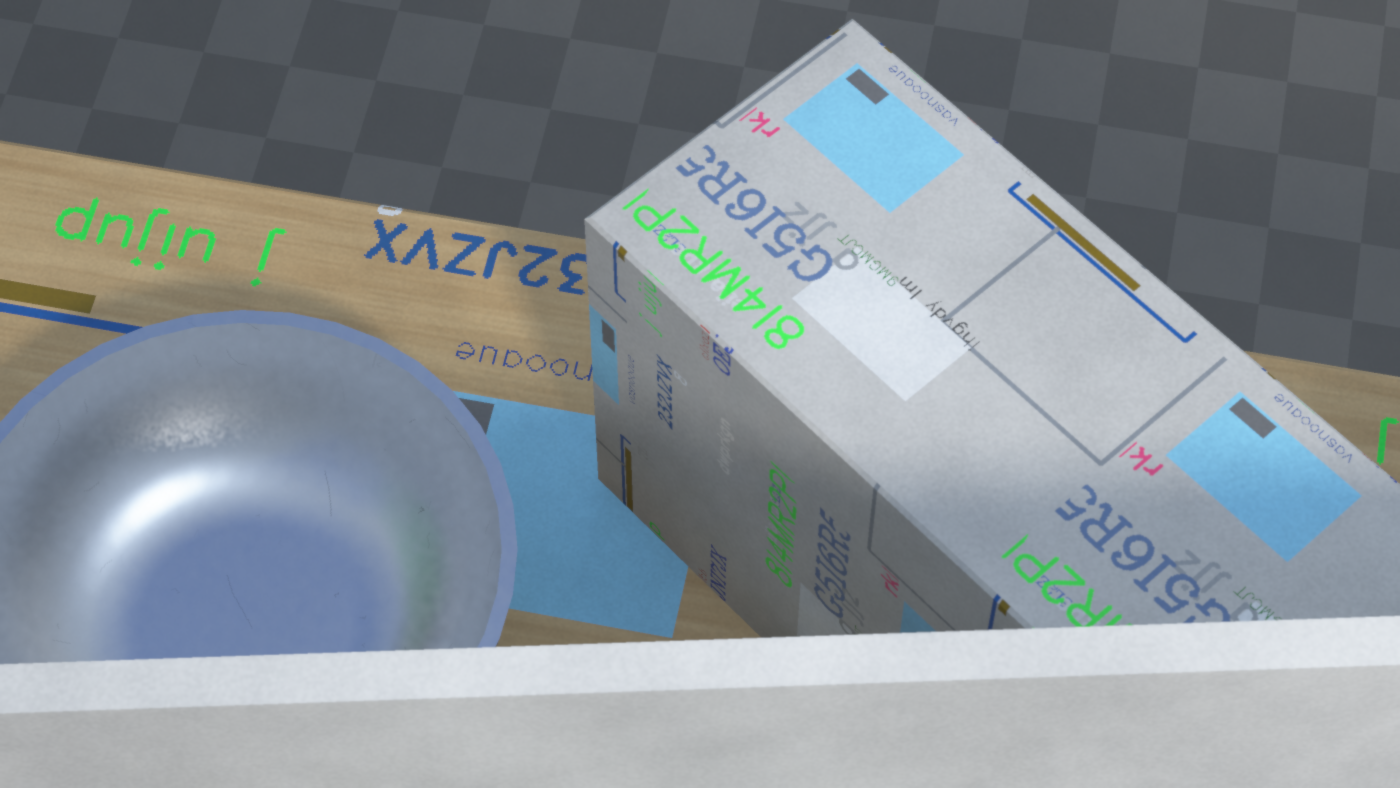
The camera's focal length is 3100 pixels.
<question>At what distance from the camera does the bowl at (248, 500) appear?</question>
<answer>62.4 centimetres</answer>
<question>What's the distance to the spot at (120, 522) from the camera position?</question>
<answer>61.9 centimetres</answer>
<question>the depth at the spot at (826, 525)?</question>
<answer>54.9 centimetres</answer>
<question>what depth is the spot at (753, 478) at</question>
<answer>56.2 centimetres</answer>
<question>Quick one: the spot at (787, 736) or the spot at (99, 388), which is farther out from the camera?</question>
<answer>the spot at (99, 388)</answer>
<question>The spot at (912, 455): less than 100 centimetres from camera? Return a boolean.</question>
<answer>true</answer>
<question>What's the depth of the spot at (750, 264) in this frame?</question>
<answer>54.3 centimetres</answer>
